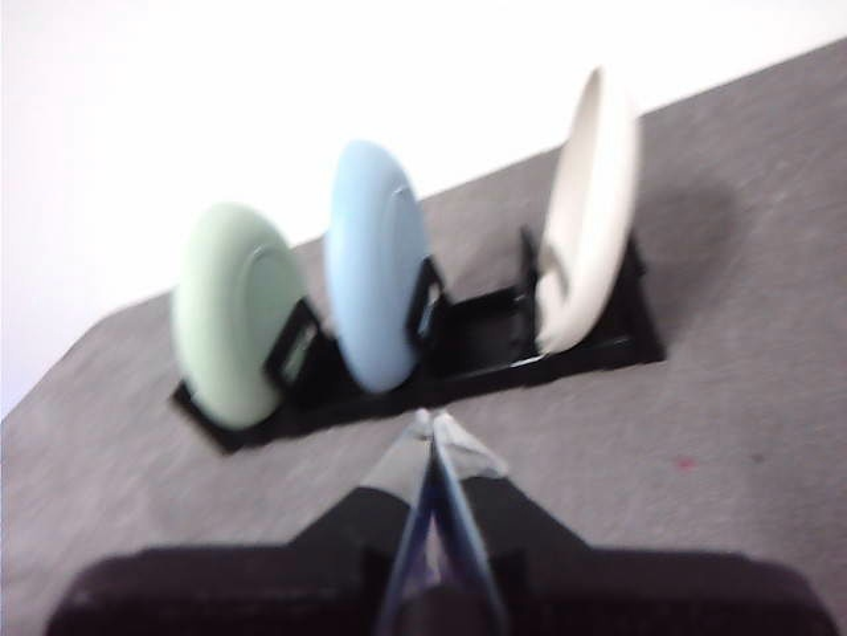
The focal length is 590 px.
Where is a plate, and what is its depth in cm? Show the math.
Position in the image: (240, 288)
Edge pixels: (212, 417), (256, 213)
Size in the image = sqrt((256 - 212)^2 + (417 - 213)^2) = 209 px
Actual size ≈ 17.3 cm
Distance = focal length * actual size / size in the image = 590 * 17.3 / 209 = 48.8 cm
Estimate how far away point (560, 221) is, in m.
0.475
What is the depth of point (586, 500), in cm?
35.5
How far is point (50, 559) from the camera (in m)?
0.553
